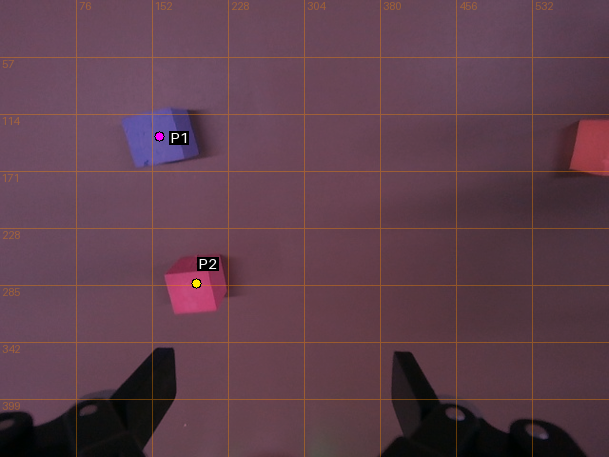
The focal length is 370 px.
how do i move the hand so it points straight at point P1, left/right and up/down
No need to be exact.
left 16cm, up 15cm
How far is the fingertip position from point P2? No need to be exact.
35cm
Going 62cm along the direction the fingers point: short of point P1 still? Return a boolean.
false
